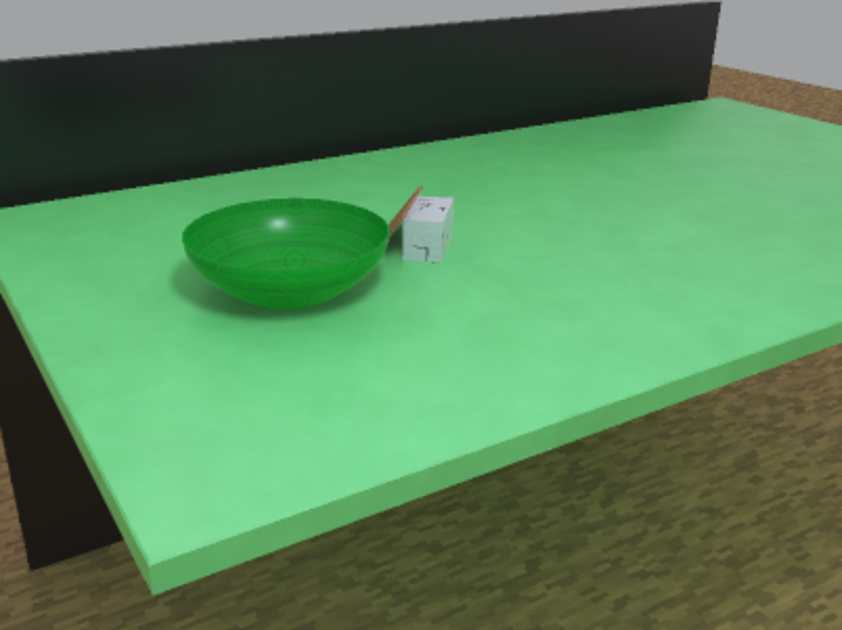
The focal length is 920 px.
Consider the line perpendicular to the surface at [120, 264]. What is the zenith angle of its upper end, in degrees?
0 deg.
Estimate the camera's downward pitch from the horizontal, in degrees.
26 deg.
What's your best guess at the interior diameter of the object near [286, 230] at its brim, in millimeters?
221 millimetres.
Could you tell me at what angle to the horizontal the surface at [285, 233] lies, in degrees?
48 deg.
